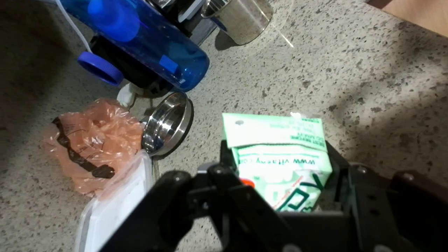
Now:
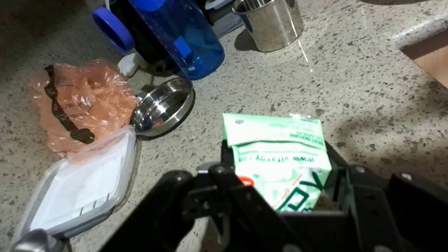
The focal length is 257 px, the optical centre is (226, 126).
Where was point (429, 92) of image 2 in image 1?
[399, 33]
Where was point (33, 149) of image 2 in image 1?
[64, 198]
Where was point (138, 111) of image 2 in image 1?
[146, 135]
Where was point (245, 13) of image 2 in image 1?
[214, 15]
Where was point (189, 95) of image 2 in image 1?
[187, 106]
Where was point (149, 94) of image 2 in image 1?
[151, 117]
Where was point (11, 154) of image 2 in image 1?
[46, 207]
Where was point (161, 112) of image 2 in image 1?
[167, 129]
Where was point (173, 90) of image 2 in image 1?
[172, 106]
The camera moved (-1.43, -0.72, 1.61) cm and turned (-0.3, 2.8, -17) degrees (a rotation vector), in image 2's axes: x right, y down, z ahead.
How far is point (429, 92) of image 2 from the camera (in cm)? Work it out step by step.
Same point in image 1: (399, 33)
Lens distortion: small
With the camera's turn undone = (399, 33) rotated by (0.3, -2.8, 17) degrees = (401, 86)
Disparity in x = 401 - 429 = -28 px
Pixels from centre = 401 - 226 = 175 px
Depth = (focal length * move right - pixels from centre * move ahead) / disparity = (257 * (-1.43) - 175 * 1.61) / (-28) = (-367.51 - 281.75) / (-28) = -649.26 / (-28) = 23.2 cm
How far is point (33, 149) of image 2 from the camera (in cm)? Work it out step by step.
Same point in image 1: (64, 198)
Lens distortion: small
With the camera's turn undone = (64, 198) rotated by (0.3, -2.8, 17) degrees = (32, 145)
Disparity in y = 145 - 149 = -4 px, too small to triangulate
Estimated depth ~ 49.6 cm
